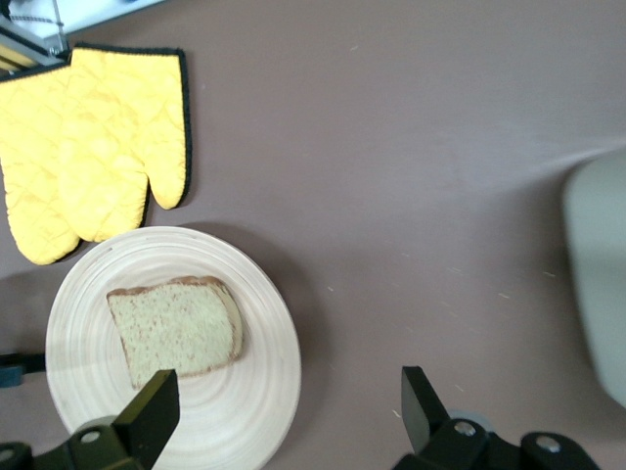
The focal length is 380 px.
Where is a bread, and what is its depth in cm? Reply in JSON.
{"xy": [172, 328], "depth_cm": 41.5}
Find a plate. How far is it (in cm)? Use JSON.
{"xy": [260, 391], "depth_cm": 41.7}
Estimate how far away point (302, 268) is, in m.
0.425
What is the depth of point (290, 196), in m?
0.422
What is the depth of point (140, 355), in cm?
42.1
